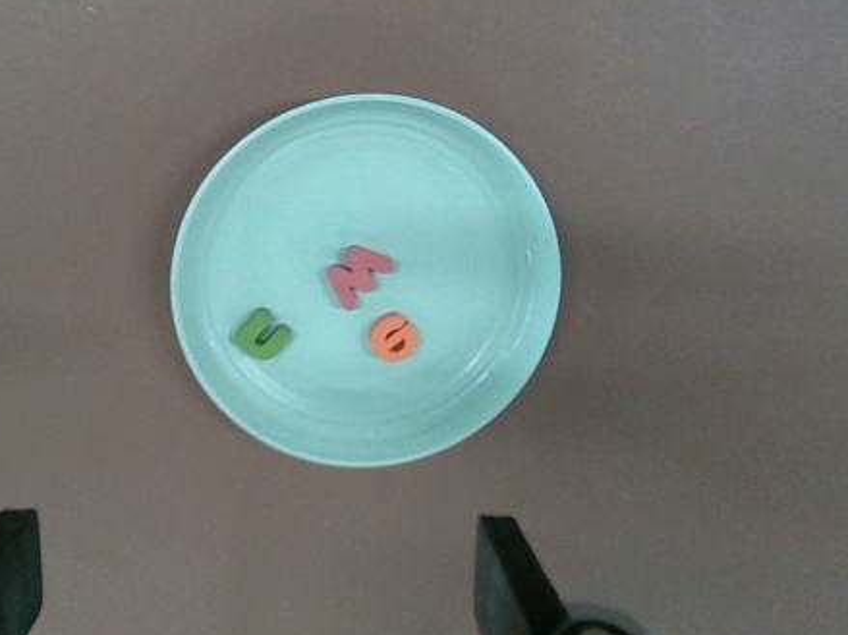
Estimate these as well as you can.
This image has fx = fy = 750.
<question>Is the blue plate at x=400, y=178's width under 3.5 inches? Reply YES or NO.</question>
<answer>NO</answer>
<question>Estimate how far from the lens the blue plate at x=400, y=178 is. Report lengths in inches.</question>
<answer>The blue plate at x=400, y=178 sits about 15 inches away.</answer>
